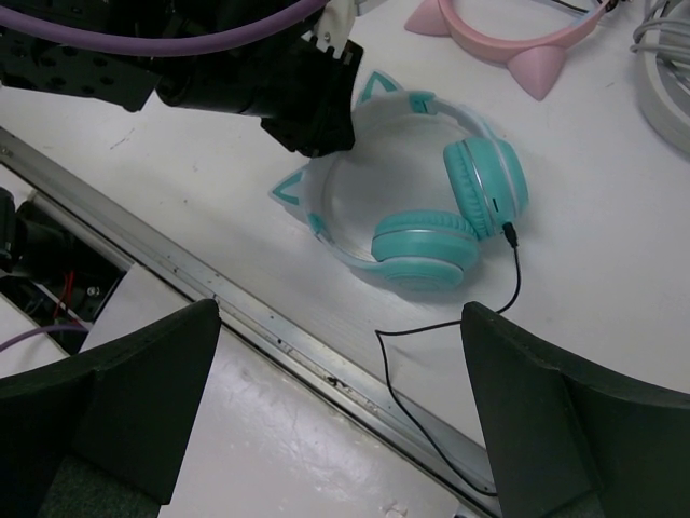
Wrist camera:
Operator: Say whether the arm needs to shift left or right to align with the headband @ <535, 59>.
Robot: right
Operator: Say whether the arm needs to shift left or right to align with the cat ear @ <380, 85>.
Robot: right
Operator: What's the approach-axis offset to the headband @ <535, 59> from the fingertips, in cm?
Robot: 31.1 centimetres
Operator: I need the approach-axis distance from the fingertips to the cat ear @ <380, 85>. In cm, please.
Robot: 32.4 centimetres
